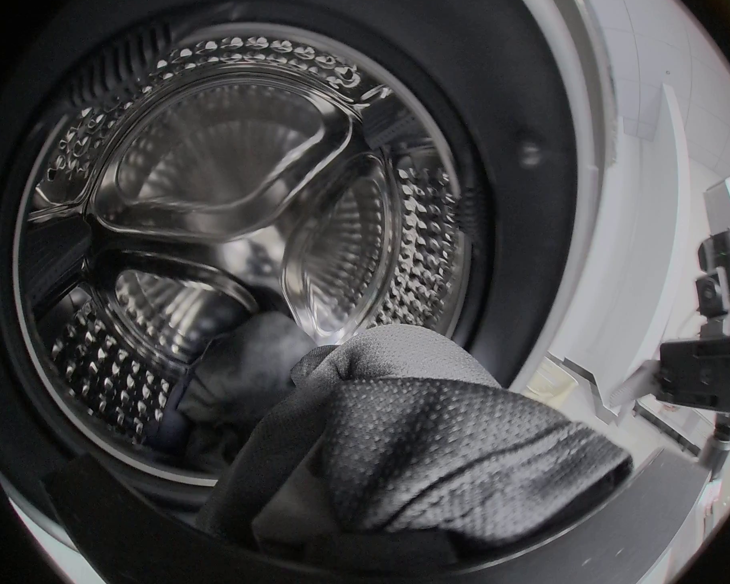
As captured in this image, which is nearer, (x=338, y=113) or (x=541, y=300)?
(x=541, y=300)

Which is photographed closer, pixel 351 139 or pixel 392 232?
pixel 351 139

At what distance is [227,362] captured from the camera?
183mm

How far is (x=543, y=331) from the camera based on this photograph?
0.109 m

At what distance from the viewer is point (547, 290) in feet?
0.320

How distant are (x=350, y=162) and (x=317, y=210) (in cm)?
9.5

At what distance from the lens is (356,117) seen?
264mm

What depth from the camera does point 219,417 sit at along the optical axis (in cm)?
16.1

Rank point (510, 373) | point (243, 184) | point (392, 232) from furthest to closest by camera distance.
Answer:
point (392, 232)
point (243, 184)
point (510, 373)

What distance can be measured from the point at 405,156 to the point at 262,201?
213 millimetres

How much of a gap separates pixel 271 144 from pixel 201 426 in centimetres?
33.6

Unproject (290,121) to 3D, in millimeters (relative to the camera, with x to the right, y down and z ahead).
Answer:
(-104, -234, 227)

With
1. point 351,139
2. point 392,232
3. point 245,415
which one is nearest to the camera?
point 245,415

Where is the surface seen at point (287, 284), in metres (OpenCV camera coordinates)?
(-0.114, -0.011, 0.297)

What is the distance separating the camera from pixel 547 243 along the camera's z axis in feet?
0.281

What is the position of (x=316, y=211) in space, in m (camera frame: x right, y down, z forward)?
(-0.072, -0.118, 0.289)

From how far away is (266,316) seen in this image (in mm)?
240

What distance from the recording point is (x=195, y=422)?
153 mm

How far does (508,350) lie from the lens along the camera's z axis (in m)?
0.131

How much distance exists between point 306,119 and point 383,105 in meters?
0.114

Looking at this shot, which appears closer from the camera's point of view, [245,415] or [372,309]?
[245,415]

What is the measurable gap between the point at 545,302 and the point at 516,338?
0.116 ft

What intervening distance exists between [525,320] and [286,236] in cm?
28.2
